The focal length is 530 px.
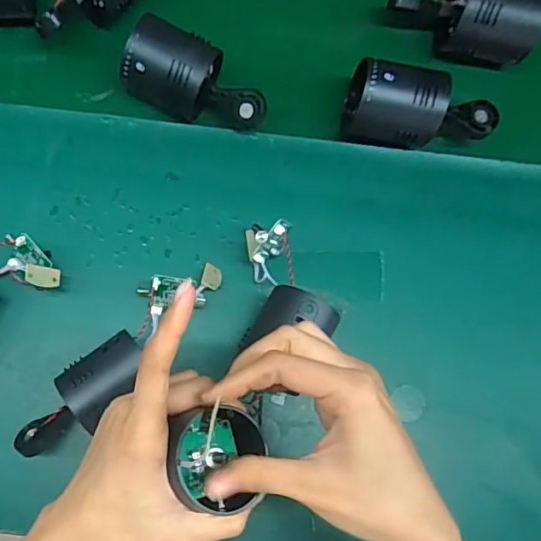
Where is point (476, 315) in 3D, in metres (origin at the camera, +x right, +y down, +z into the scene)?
(0.162, 0.041, 0.470)

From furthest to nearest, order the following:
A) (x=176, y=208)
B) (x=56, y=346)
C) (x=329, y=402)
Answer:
(x=176, y=208), (x=56, y=346), (x=329, y=402)

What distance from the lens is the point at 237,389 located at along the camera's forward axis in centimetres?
25.6

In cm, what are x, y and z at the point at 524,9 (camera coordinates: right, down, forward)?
(18.8, -19.4, 50.3)

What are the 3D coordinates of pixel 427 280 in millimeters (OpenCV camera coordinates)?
(123, 12, 468)

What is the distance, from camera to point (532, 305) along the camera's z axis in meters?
0.484

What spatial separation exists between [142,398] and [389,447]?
11.7 centimetres

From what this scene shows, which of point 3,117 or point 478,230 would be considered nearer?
point 3,117

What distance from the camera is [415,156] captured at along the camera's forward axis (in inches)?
19.71

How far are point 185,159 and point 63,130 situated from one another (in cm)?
10.4

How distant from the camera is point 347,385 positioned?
9.79 inches

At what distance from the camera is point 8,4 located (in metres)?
0.438

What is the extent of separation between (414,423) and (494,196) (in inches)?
7.88

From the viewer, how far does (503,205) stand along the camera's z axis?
49.8 cm

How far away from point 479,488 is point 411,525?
0.225 meters

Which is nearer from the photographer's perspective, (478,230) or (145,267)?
(145,267)

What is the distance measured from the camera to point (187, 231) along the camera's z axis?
1.446ft

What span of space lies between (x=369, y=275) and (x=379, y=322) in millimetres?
40

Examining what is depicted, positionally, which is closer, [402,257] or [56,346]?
[56,346]

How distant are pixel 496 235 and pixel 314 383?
0.977ft

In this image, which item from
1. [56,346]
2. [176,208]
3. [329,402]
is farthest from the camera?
[176,208]

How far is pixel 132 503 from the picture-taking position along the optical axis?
23.9 cm

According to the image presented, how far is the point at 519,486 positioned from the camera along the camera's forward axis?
44.7 centimetres
